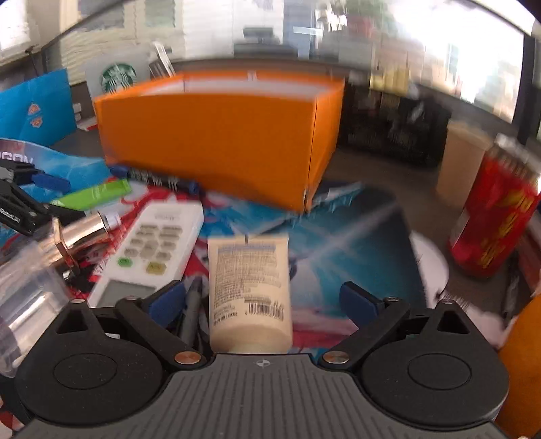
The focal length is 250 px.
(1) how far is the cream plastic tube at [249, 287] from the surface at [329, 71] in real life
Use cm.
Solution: 43.1
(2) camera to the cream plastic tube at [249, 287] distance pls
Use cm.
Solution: 12.9
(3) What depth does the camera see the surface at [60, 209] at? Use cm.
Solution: 18.4
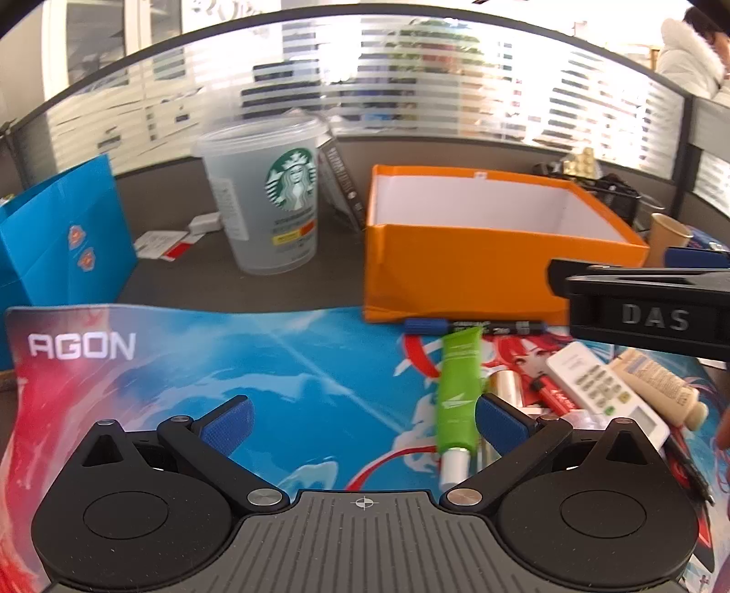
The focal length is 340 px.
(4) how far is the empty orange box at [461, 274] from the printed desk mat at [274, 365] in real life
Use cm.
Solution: 18.5
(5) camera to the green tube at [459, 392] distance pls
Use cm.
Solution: 24.0
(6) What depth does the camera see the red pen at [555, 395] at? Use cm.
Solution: 24.7
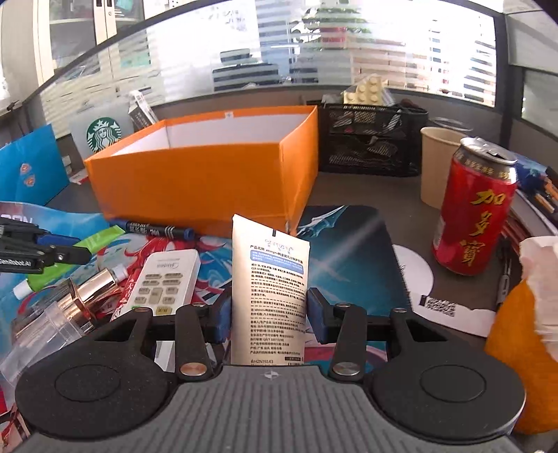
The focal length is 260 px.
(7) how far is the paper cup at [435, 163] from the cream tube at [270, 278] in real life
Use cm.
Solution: 27.3
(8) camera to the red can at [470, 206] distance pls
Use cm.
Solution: 16.1
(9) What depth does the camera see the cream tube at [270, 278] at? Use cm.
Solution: 12.2
